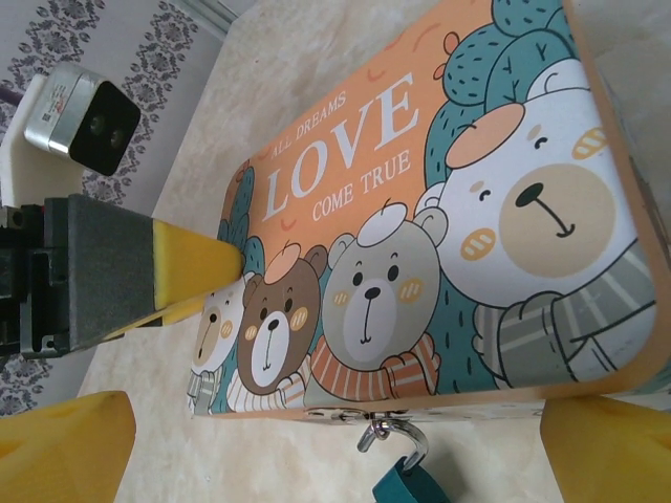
> Not the pixel distance, the real one: how far is the padlock located at (411, 485) from pixel (336, 381)?
61 mm
> So how far away from us is the padlock located at (411, 485) in this picture?
144 mm
> Is pixel (332, 367) more than 200 mm from where the picture was taken?
no
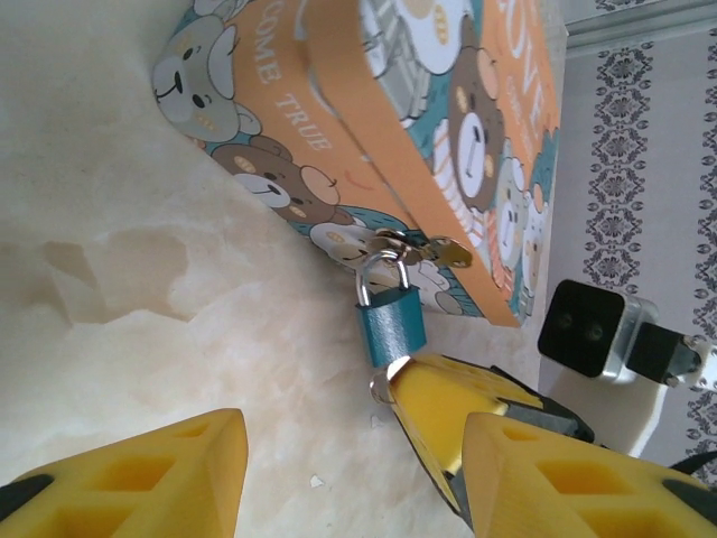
> Not the pixel distance, the real one: how far is the marble table located at (134, 336) from the padlock located at (388, 321)?
82 mm
> So how far away from us is pixel (597, 136) in this picture?
659 mm
> Is the padlock located at (388, 321) more than 300 mm from where the picture was taken?
no
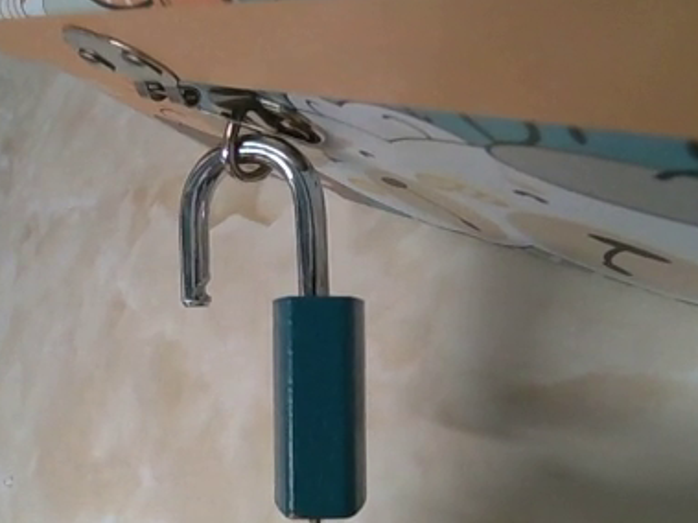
> Not the pixel distance, the real one: how far is the padlock located at (317, 402) from pixel (485, 435)?
39 mm
> So how far away from us is pixel (310, 400) in this picture?
79 mm
> Is the padlock located at (317, 402) more than 30 mm from where the picture was taken?
yes
